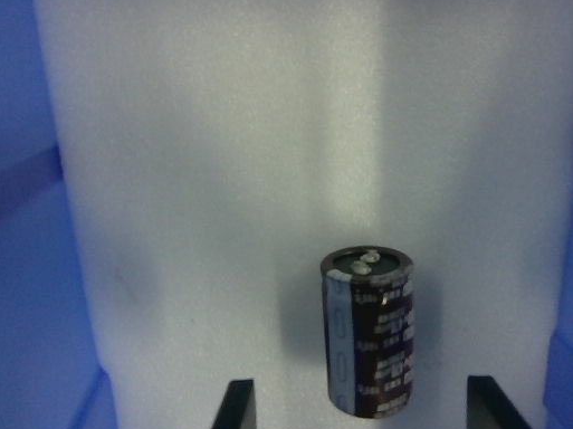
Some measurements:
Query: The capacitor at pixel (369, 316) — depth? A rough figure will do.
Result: around 17 centimeters
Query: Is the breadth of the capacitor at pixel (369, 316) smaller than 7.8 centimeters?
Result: yes
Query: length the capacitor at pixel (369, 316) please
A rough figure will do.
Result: around 6 centimeters
